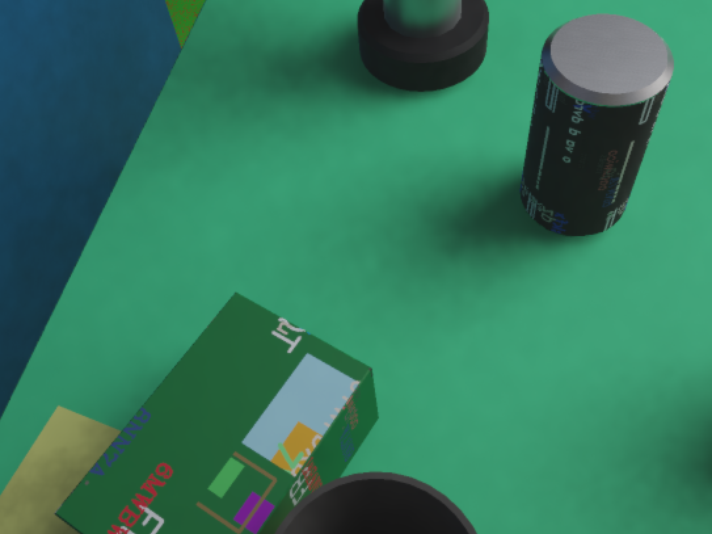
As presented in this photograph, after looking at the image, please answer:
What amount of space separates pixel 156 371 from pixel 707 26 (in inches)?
17.93

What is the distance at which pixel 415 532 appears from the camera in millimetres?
362

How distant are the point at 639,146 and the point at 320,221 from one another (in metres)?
0.197

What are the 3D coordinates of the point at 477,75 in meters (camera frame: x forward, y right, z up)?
(0.565, 0.088, 0.137)

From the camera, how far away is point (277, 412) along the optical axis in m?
0.369

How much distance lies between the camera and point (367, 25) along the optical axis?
0.550 m

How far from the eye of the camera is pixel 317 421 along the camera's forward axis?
365 millimetres

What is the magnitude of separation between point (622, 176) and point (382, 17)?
21.4 centimetres

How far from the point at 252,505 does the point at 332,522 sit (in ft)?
0.118

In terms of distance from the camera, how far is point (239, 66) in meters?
0.588

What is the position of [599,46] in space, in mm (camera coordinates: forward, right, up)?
(402, 125, 113)

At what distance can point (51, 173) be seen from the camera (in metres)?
1.052

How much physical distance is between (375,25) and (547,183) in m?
0.182

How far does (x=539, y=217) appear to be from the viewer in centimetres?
48.2

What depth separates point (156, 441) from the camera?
366mm

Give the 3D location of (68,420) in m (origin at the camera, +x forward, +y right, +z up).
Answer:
(0.446, -0.160, -0.085)

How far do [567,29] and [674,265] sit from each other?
6.24 inches

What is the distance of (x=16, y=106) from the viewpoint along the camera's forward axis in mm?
958
